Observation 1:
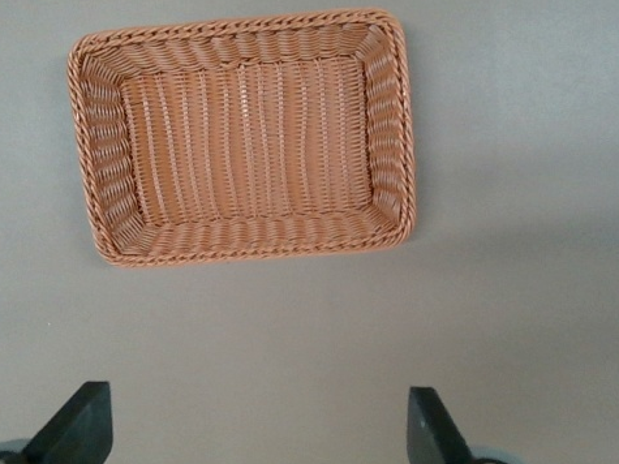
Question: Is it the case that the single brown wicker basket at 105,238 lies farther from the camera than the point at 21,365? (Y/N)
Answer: N

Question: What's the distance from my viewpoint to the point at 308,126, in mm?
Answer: 572 mm, roughly.

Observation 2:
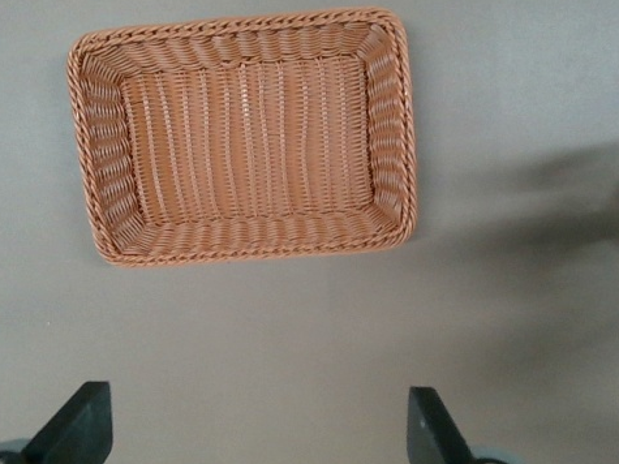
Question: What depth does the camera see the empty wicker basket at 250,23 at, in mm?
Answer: Its depth is about 495 mm.

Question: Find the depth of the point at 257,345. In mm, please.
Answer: 622 mm.

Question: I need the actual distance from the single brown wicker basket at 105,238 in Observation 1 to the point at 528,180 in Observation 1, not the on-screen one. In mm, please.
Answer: Around 481 mm, point to point.

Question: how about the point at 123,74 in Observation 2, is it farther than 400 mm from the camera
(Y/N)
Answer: Y

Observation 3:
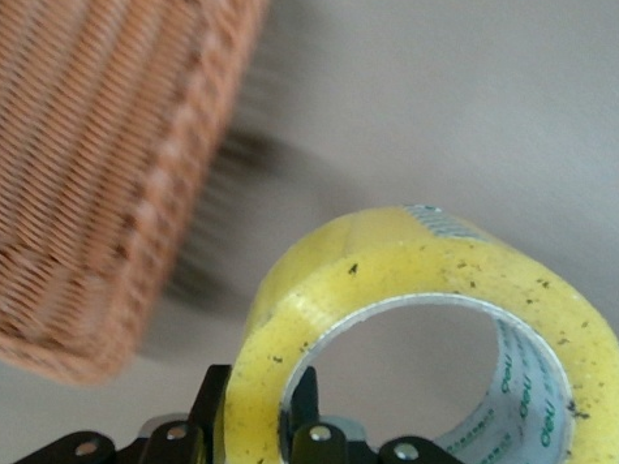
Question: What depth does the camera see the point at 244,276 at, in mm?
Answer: Looks like 306 mm.

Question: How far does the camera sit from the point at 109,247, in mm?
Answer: 302 mm, roughly.

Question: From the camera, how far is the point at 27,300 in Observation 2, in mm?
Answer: The point at 27,300 in Observation 2 sits about 604 mm away.

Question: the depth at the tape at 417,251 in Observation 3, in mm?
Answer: About 124 mm from the camera.

